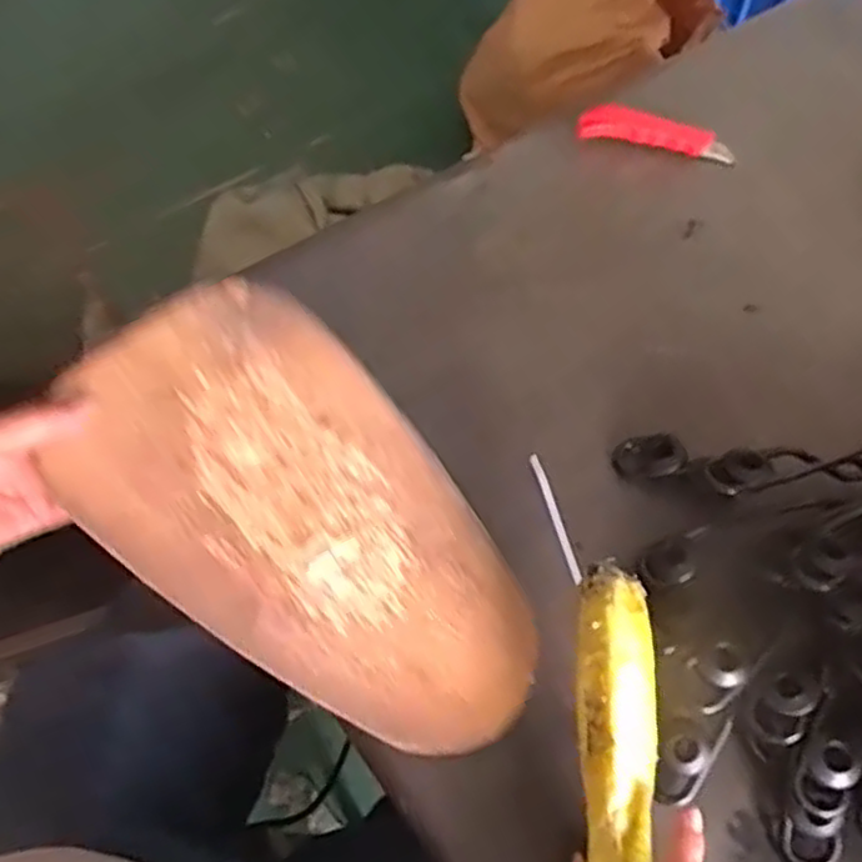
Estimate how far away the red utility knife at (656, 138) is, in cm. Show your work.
Edge pixels: (575, 127), (734, 156)
Real size parallel to the image plane ≈ 15.3 cm
Apparent size = √((734 − 575)² + (156 − 127)²) = 162 px
Focal length ≈ 830 px
Depth = focal length × real size ÷ apparent size = 830 × 15.3 ÷ 162 = 78.4 cm
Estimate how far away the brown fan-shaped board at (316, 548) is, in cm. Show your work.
Edge pixels: (115, 336), (505, 730)
Real size parallel to the image plane ≈ 35.3 cm
Apparent size = √((505 − 115)² + (730 − 336)²) = 554 px
Depth = focal length × real size ÷ apparent size = 830 × 35.3 ÷ 554 = 52.9 cm
